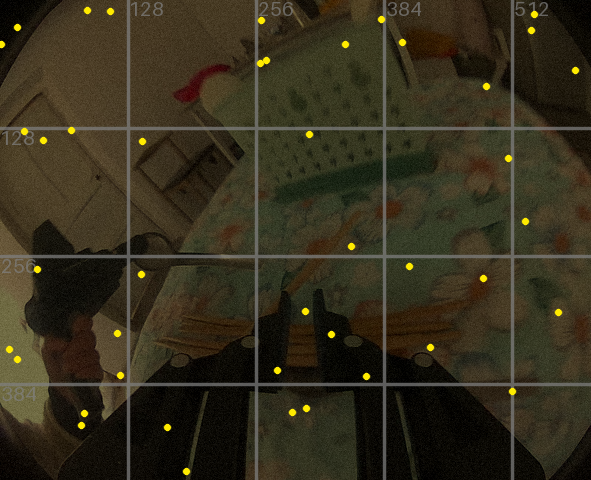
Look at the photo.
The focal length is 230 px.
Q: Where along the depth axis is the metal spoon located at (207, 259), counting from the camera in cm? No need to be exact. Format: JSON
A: {"answer_cm": 22}
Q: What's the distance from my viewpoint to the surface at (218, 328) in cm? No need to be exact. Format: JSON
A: {"answer_cm": 19}
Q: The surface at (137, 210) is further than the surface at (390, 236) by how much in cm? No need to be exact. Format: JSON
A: {"answer_cm": 124}
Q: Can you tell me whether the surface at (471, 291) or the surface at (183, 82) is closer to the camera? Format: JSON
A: {"answer": "surface at (471, 291)"}
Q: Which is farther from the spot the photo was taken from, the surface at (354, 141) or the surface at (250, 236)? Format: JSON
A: {"answer": "surface at (250, 236)"}
